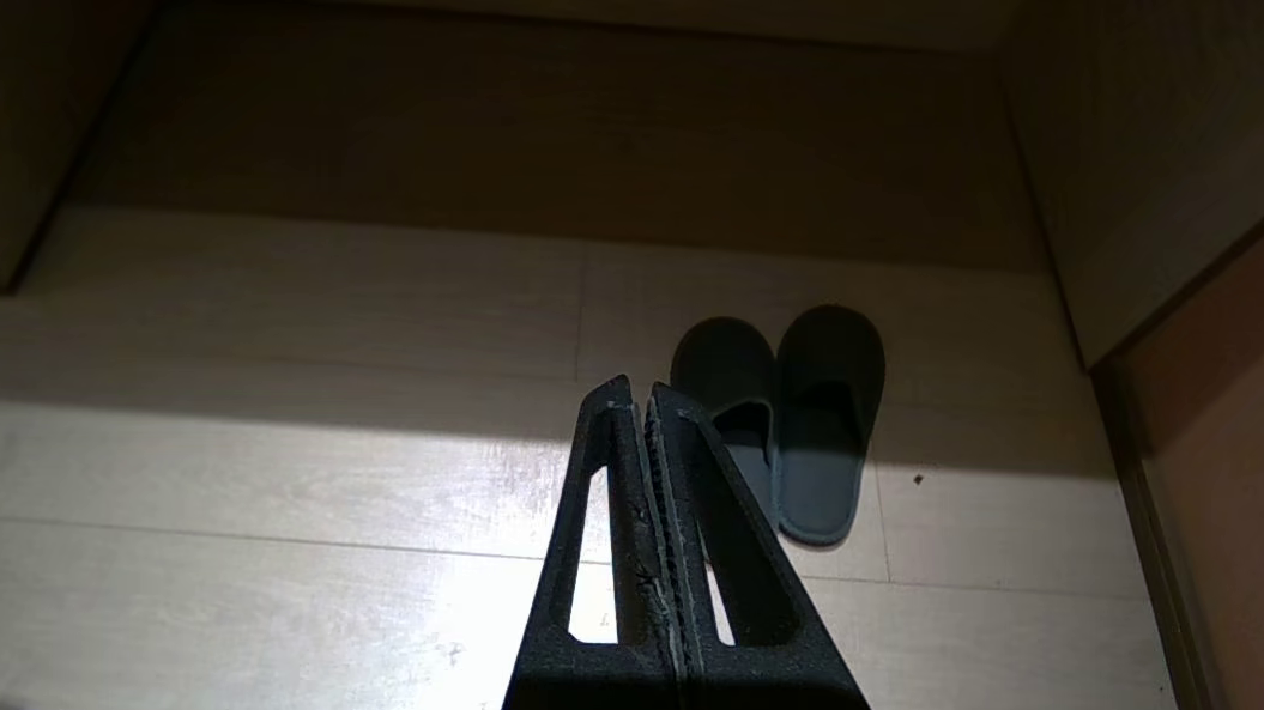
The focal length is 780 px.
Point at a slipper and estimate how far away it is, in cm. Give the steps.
Pixel: (830, 345)
Edges: (776, 423), (872, 427)
Size in the image = √((872 - 776)² + (427 - 423)²) = 96 px
Real size ≈ 9.4 cm
Depth = focal length × real size / size in the image = 780 × 9.4 / 96 = 76.4 cm
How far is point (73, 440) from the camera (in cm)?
75.5
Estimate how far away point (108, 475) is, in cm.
73.9
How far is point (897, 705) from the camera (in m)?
0.671
